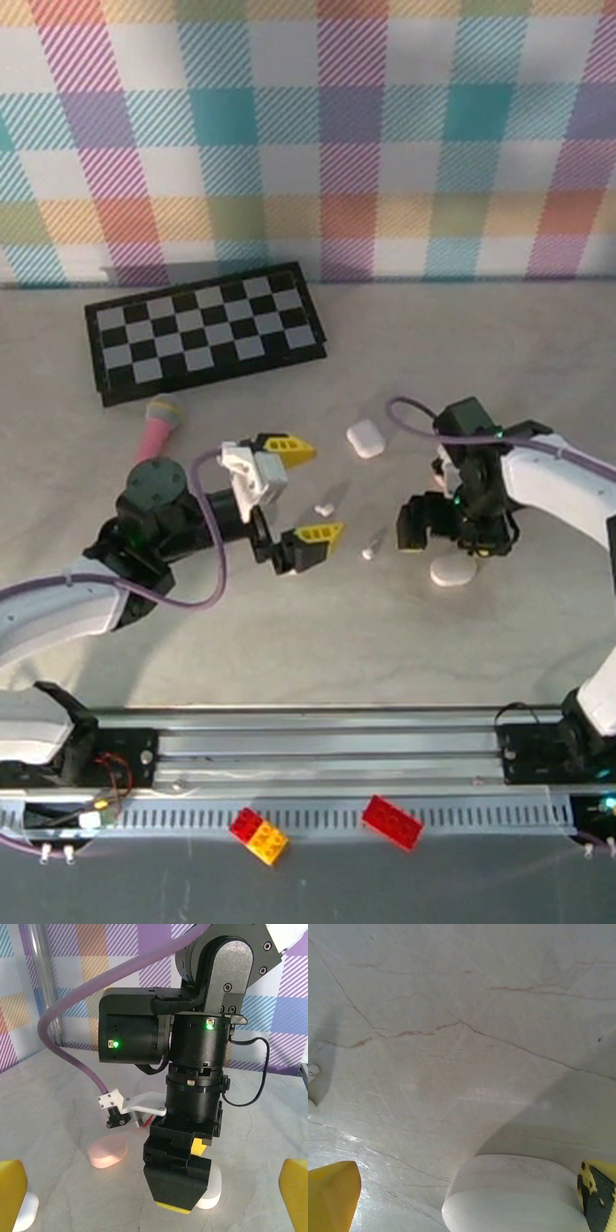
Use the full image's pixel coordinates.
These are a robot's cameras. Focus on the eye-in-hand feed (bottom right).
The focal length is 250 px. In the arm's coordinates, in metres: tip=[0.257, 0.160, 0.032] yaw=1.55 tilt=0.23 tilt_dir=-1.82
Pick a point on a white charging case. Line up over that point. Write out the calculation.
White charging case: at (518, 1193)
Spot straight below the gripper: (479, 1136)
Gap right in the picture ≈ 0.019 m
Gap up in the picture ≈ -0.008 m
Picture right, in the arm's axes = (cos(yaw), sin(yaw)) = (cos(1.55), sin(1.55)) = (0.021, 1.000)
Picture up, in the arm's axes = (-sin(yaw), cos(yaw)) = (-1.000, 0.021)
Move = gap right × picture right + gap up × picture up = 0.019 × (0.021, 1.000) + (-0.008) × (-1.000, 0.021) = (0.008, 0.019) m
Target = tip + move = (0.257, 0.160) + (0.008, 0.019) = (0.265, 0.179) m
Length of the move = √(0.008² + 0.019²) = 0.021 m
Lined up already (within 0.02 m)? 0.021 ≥ 0.02, so no
